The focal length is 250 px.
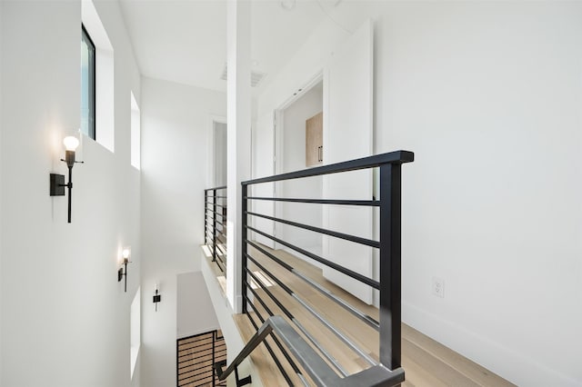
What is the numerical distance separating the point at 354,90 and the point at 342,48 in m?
0.47

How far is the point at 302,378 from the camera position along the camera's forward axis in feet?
3.29

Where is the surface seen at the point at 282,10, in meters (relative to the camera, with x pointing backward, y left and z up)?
(-2.56, 0.09, 1.87)

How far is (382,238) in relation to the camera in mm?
715

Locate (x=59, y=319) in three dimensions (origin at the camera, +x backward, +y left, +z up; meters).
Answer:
(-1.35, 1.24, -0.67)

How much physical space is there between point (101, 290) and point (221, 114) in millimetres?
3377

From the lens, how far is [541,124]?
1169 mm

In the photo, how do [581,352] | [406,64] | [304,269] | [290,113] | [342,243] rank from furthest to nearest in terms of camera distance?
[290,113], [304,269], [342,243], [406,64], [581,352]

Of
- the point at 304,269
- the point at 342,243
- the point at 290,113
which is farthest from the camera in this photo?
the point at 290,113

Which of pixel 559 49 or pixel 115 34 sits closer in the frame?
pixel 559 49

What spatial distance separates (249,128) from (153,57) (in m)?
2.55

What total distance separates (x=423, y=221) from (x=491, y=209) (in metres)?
0.41

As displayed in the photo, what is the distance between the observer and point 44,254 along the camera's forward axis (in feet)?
3.92

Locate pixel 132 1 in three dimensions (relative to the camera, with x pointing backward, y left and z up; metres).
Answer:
(-2.48, 1.57, 1.90)

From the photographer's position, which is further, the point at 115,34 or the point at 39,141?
the point at 115,34

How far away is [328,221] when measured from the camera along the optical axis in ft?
8.17

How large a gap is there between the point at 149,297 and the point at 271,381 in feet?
11.7

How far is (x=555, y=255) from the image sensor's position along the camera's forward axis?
44.5 inches

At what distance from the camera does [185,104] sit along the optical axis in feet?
14.2

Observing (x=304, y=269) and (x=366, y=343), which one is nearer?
(x=366, y=343)

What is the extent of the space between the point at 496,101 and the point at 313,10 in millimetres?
2049

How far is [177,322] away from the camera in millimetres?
4352

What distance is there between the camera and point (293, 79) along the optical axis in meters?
3.44
